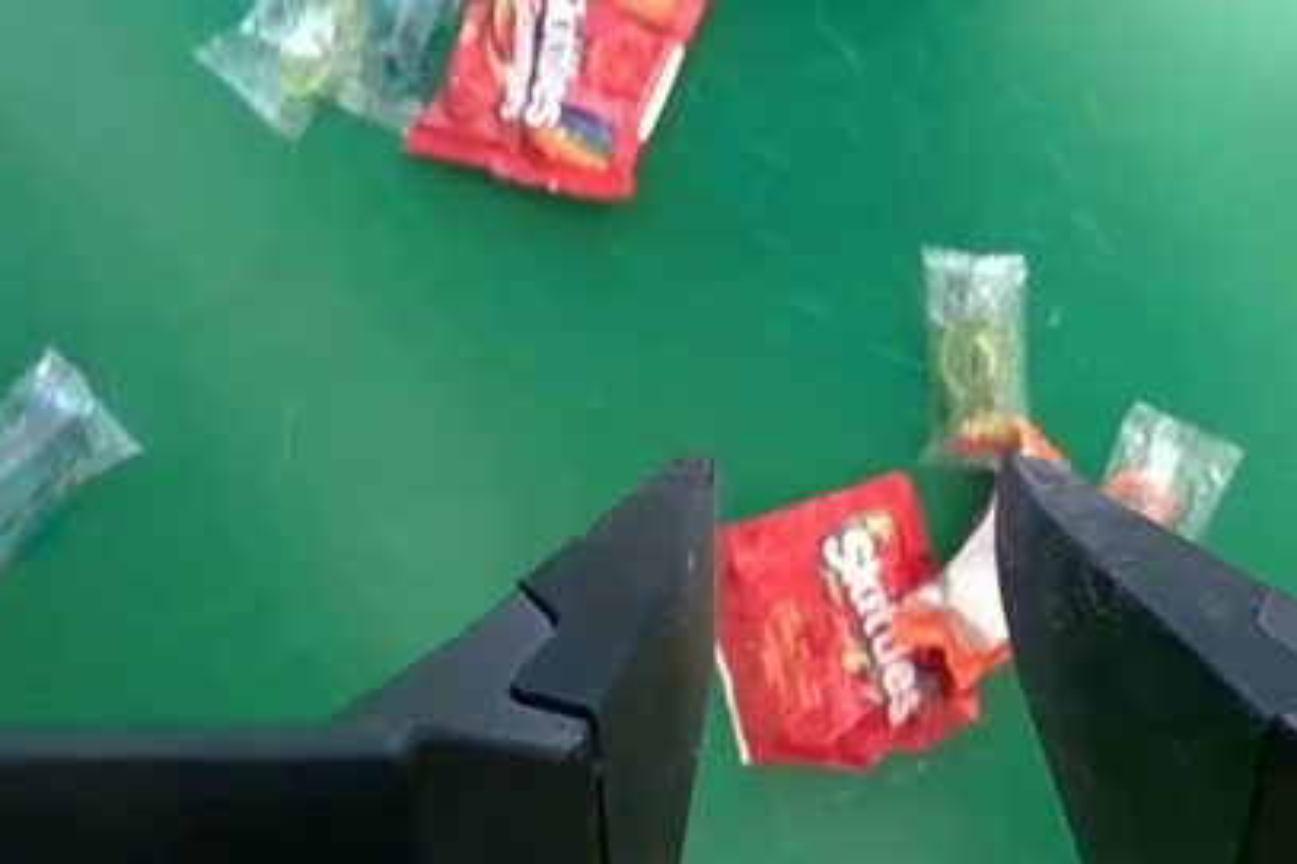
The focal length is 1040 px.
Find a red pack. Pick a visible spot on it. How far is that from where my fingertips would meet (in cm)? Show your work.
Where the fingertips would meet: pixel (888, 512), depth ≈ 10.9 cm
Red pack: pixel (842, 699), depth ≈ 30.7 cm
Ahead = object depth − fingertip depth = 30.7 − 10.9 = 19.8 cm
Right of the fingertips ≈ 0.6 cm
Down from the fingertips ≈ 8.9 cm
Distance = √(ahead² + right² + down²) = √(19.8² + 0.6² + 8.9²) = 21.7 cm
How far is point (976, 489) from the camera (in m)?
0.335
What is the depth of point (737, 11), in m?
0.370
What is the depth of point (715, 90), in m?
0.361
